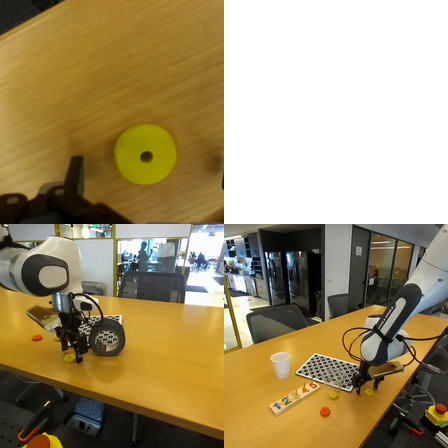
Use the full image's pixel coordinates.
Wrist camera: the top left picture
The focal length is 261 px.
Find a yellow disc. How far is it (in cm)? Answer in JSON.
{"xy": [143, 145], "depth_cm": 14.7}
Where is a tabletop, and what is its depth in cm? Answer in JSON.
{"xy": [161, 64], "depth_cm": 14.8}
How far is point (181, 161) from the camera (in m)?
0.17
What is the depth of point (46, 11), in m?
0.14
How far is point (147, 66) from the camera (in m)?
0.15
